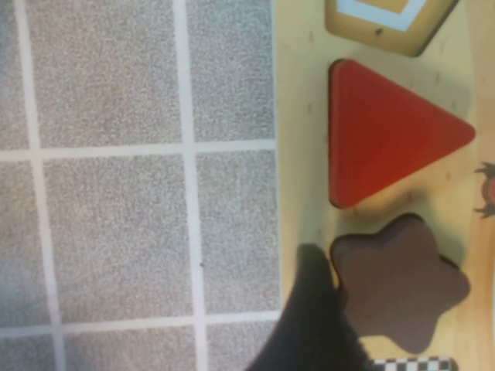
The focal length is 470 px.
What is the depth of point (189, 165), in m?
0.12
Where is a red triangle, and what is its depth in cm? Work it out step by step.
Pixel: (380, 131)
Opposite edges: (329, 134), (474, 134)
Span in the image = 474 - 329 = 145 px
True span ≈ 3.4 cm
Depth = focal length × true span / span in the image = 470 × 3.4 / 145 = 11.0 cm
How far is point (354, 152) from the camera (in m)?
0.11
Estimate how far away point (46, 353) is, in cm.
12.9
